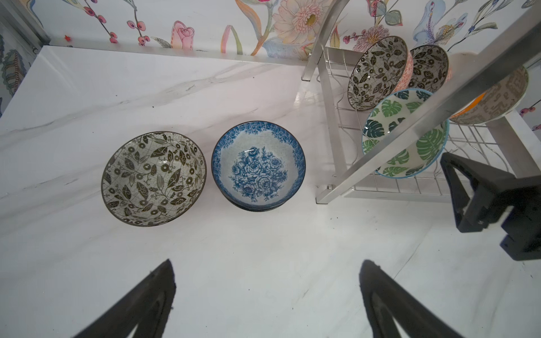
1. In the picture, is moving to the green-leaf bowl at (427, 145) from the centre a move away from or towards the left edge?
away from
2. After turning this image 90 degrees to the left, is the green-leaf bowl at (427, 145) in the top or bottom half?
top
